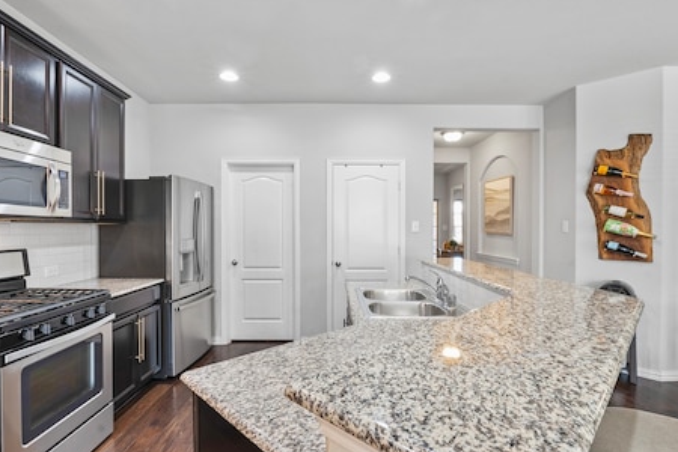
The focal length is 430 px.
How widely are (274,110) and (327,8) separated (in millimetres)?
1952

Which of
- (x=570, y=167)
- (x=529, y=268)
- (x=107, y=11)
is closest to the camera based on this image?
(x=107, y=11)

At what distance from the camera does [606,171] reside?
11.9ft

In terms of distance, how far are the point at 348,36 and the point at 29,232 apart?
2465mm

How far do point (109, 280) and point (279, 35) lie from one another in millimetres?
2226

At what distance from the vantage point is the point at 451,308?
233cm

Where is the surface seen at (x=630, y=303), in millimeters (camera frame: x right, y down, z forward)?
(870, 234, 1285)

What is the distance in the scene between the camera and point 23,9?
2.53 meters

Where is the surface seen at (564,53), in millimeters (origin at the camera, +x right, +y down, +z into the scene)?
(1637, -1250, 3177)

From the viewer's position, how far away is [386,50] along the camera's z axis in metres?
3.09

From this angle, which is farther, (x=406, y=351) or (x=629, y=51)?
(x=629, y=51)

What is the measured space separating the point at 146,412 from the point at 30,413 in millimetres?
1118

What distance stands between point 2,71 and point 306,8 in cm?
163

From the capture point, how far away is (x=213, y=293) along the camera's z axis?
4.19 m

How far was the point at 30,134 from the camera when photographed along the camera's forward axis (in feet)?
7.67

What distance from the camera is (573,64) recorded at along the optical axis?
3370 millimetres

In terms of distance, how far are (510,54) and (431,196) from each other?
5.31 feet

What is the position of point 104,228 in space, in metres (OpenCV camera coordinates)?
(-1.93, 0.02, 3.47)

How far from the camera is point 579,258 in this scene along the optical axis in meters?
3.78

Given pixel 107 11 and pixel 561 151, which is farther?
pixel 561 151

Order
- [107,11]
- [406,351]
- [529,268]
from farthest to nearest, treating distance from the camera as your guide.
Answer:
[529,268]
[107,11]
[406,351]

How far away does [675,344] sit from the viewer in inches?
136

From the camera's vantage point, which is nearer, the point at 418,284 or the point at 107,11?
the point at 107,11
